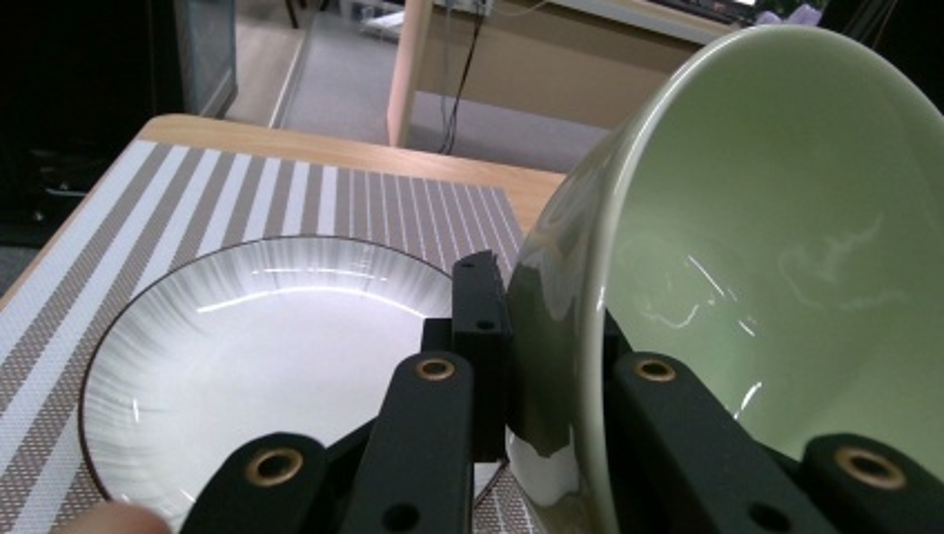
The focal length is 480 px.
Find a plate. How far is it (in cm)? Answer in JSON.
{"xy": [254, 350], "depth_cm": 24.0}
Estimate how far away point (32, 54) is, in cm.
100.6
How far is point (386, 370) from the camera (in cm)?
25.1
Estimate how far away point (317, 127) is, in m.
1.918
